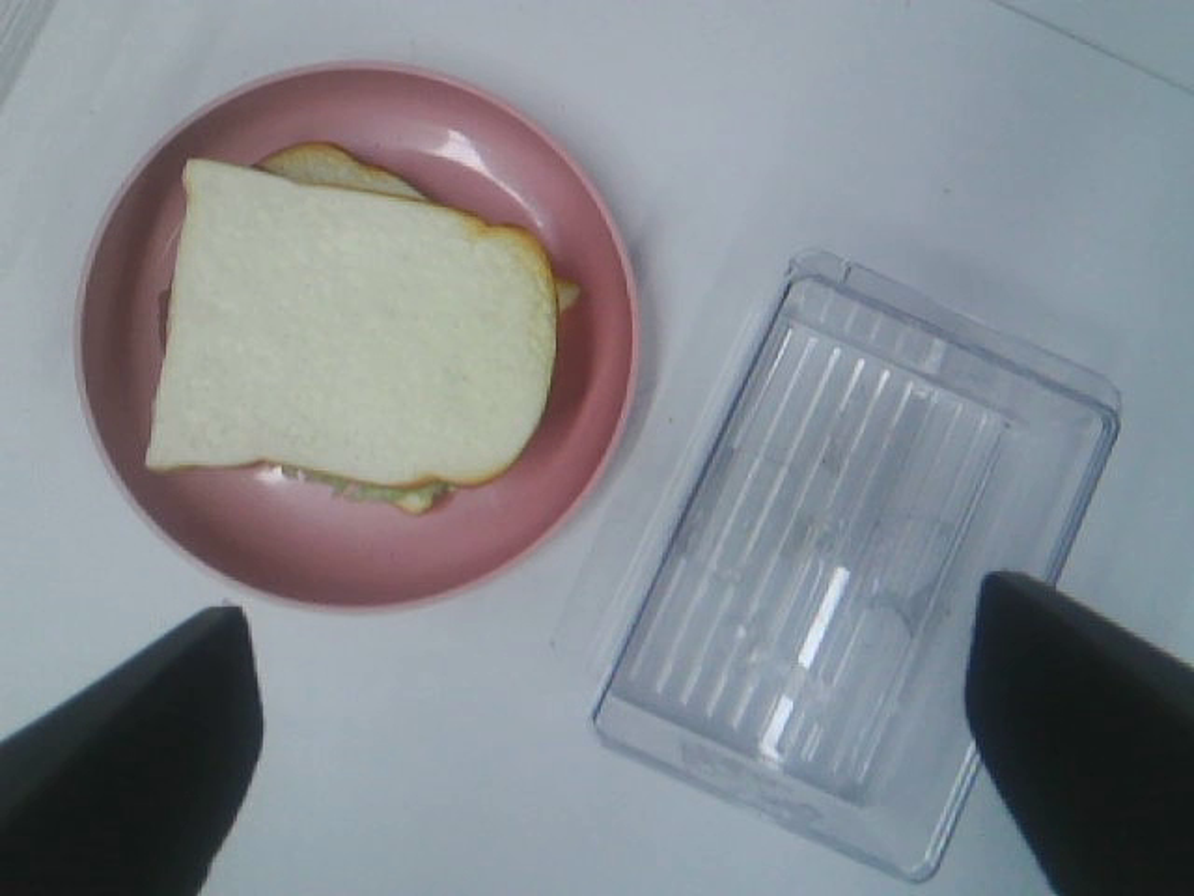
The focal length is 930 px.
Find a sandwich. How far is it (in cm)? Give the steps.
Pixel: (353, 336)
Edge pixels: (170, 295), (554, 361)
Apparent size = √((554 - 170)² + (361 - 295)²) = 390 px
True size ≈ 13.4 cm
Distance = focal length · true size / apparent size = 930 · 13.4 / 390 = 32.0 cm
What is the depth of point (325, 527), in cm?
36.3
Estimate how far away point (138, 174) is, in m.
0.34
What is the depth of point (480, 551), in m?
0.36
